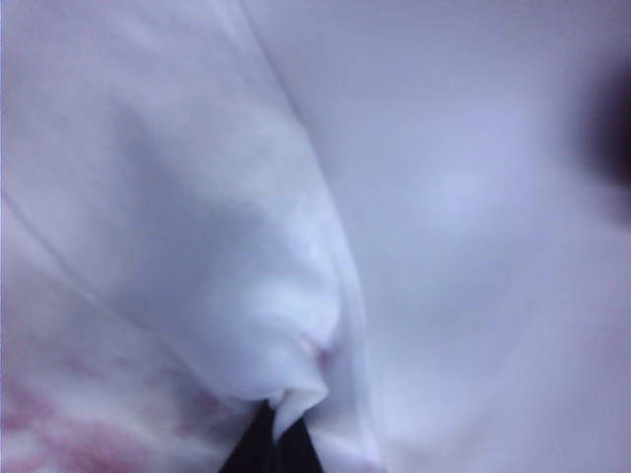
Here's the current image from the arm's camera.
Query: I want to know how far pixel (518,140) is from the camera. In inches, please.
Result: About 3.4in.
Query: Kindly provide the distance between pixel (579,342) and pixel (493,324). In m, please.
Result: The distance is about 0.029m.
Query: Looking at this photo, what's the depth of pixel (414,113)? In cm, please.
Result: Its depth is about 7.9cm.
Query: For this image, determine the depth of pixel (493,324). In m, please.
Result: 0.105m or so.
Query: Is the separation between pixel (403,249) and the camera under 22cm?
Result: yes
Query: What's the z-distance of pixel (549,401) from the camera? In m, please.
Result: Maybe 0.122m.
